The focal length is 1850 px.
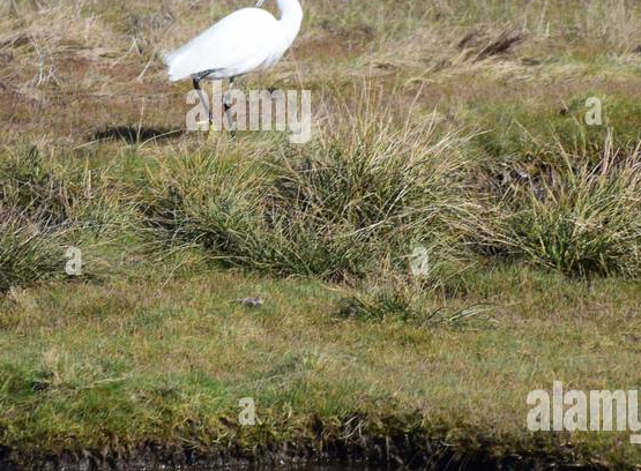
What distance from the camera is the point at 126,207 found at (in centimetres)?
1181

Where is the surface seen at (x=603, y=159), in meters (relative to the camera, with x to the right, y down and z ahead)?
(1.81, -0.49, 11.87)

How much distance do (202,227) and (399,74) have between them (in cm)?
407

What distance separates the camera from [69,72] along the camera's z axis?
15.2m

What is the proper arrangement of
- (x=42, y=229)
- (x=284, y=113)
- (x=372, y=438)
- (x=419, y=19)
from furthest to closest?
1. (x=419, y=19)
2. (x=284, y=113)
3. (x=42, y=229)
4. (x=372, y=438)

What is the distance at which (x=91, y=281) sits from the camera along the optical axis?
11.0 metres

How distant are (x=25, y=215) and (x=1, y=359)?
2.17 metres

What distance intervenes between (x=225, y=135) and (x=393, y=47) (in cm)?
305

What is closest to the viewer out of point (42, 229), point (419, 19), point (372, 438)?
point (372, 438)

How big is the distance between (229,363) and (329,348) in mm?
591

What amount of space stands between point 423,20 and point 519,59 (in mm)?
1298

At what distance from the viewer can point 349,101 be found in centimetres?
1468

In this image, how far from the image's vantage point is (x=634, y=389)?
936 cm

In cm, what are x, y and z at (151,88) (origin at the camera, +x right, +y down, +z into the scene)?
(-139, -121, 1513)

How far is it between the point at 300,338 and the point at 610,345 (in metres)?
1.68

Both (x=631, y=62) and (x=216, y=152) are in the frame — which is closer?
(x=216, y=152)

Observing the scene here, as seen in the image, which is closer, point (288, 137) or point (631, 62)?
point (288, 137)

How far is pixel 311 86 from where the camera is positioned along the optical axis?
49.2 ft

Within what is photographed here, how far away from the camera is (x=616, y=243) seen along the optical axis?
11.4 m

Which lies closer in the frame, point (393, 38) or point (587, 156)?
point (587, 156)

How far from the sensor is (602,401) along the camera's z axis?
9.18m

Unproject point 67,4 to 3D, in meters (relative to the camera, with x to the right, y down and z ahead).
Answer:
(-2.29, -2.10, 16.59)

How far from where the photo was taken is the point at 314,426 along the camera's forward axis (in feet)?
30.4
